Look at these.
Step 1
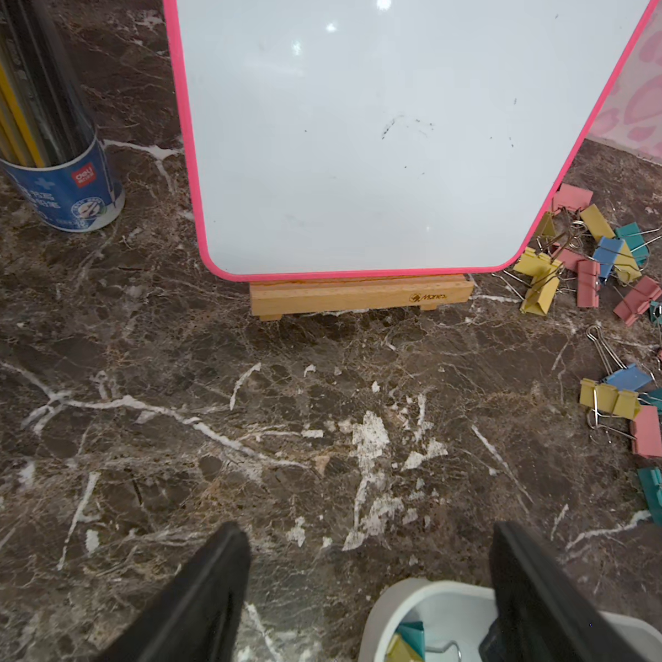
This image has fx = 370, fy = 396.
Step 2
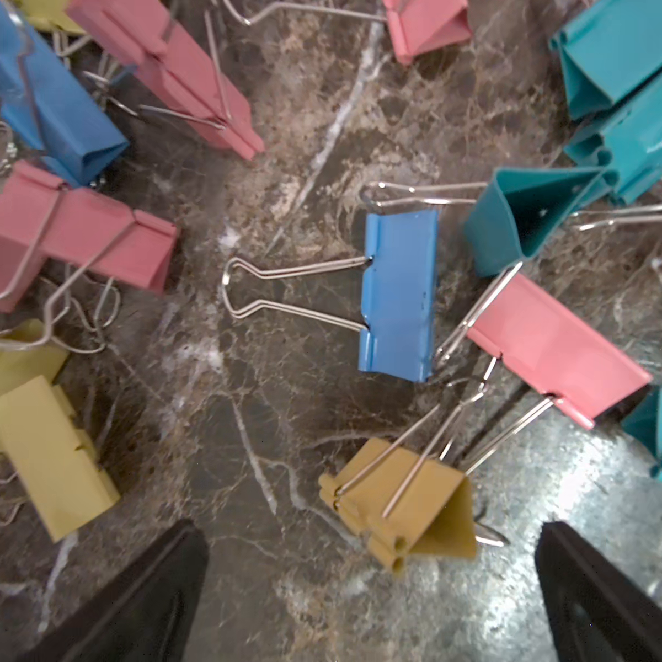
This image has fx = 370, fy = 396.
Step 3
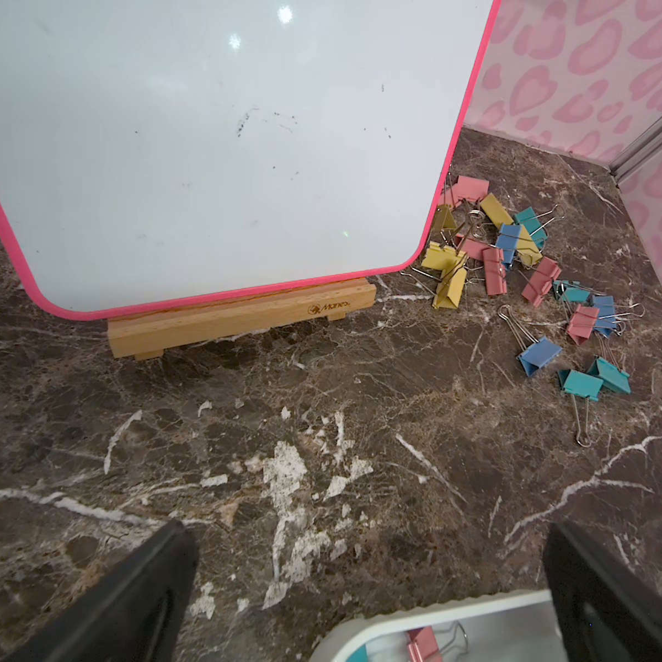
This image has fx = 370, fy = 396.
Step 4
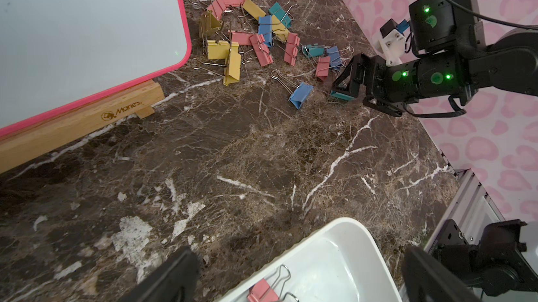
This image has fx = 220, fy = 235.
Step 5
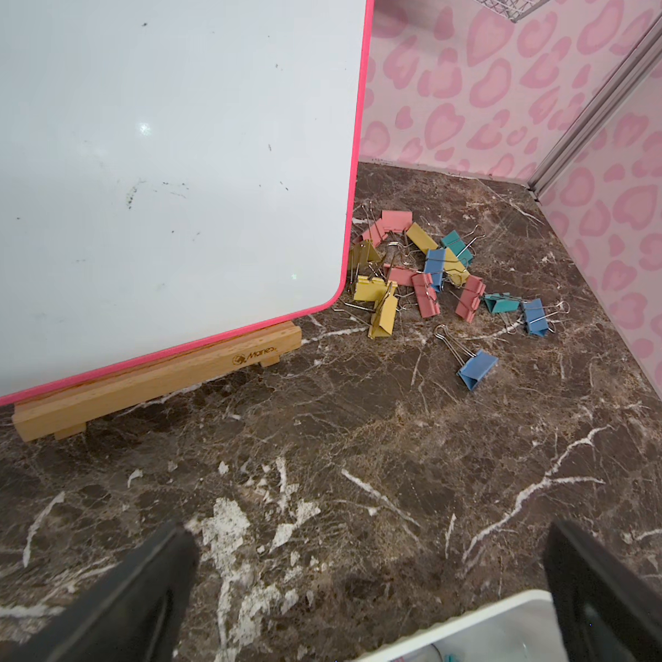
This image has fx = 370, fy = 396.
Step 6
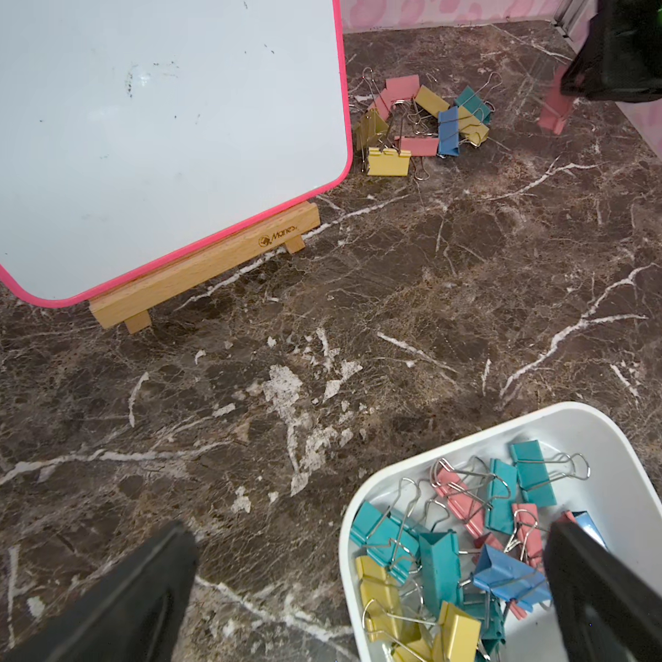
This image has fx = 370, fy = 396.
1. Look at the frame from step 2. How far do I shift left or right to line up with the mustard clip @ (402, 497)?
Right: 10 mm
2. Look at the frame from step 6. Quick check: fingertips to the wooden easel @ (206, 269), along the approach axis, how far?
Approx. 223 mm
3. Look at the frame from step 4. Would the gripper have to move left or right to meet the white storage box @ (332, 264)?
Right
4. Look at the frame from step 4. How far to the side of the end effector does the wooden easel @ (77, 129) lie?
Left: 206 mm
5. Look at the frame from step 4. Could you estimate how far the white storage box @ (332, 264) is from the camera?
Approx. 317 mm
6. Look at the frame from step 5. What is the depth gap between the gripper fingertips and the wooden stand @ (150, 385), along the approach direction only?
Approx. 150 mm
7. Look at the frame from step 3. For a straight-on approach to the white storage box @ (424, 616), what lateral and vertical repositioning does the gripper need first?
Right: 33 mm and down: 158 mm
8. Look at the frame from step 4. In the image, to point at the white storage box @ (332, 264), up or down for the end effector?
Down
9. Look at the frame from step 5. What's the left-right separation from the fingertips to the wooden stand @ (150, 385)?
Left: 152 mm
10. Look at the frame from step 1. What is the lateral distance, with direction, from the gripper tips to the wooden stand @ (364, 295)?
Left: 5 mm
